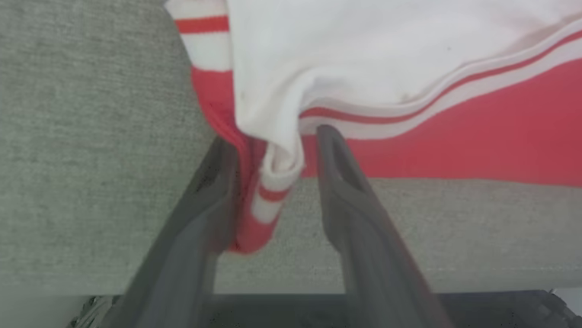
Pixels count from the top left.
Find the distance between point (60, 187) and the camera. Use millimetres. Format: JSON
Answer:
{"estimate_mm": 111}
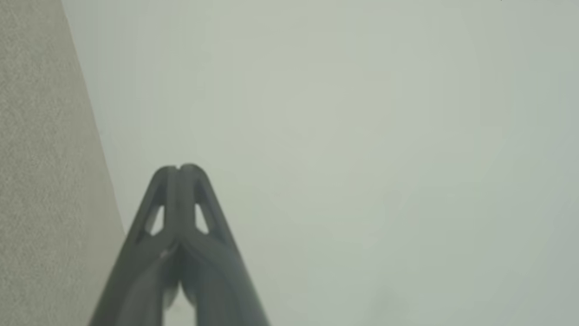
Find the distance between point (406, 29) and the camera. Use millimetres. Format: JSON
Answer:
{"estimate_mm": 629}
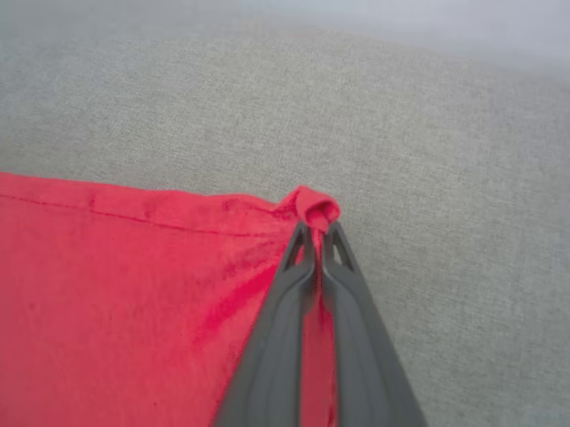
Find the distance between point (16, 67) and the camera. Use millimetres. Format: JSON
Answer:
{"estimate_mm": 303}
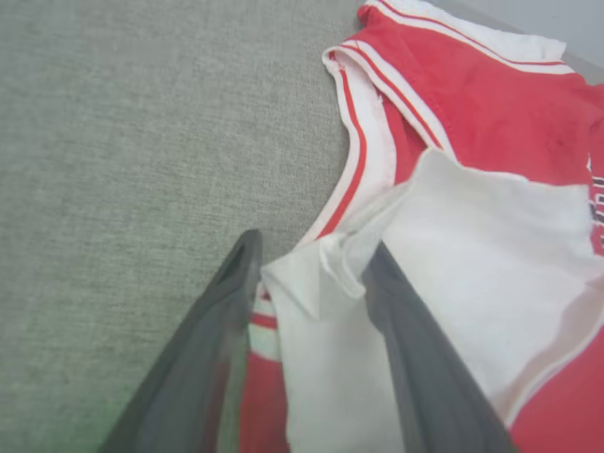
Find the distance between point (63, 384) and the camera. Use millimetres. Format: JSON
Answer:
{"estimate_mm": 91}
